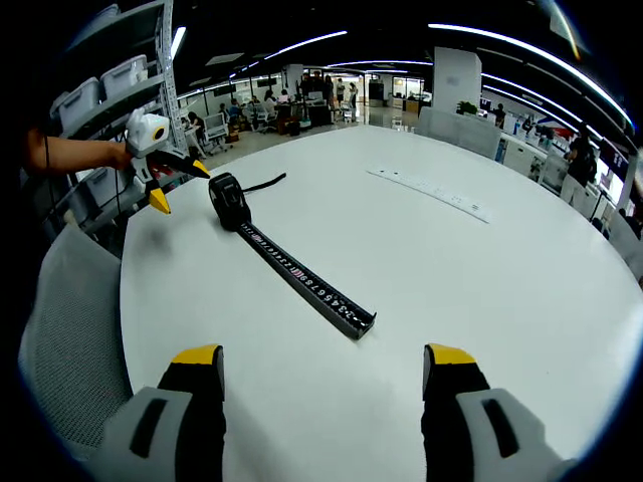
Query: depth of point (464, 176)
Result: 472 mm
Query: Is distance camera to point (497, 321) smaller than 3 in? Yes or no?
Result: no
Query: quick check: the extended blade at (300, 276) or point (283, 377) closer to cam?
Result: point (283, 377)
